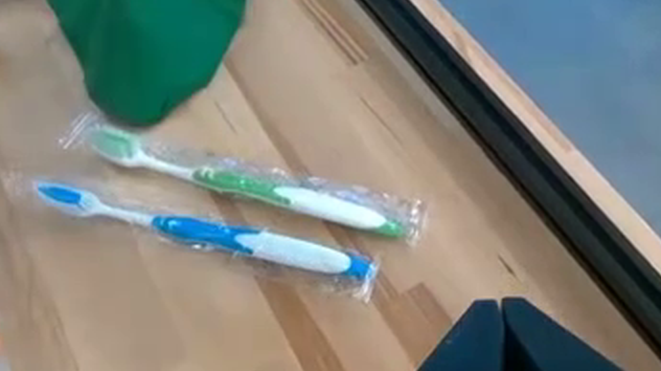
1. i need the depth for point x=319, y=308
about 30.7 cm
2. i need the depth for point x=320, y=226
about 33.2 cm
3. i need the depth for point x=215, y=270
about 32.9 cm
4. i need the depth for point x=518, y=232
about 30.8 cm
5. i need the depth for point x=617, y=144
about 132.7 cm
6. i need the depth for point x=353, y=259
about 31.1 cm
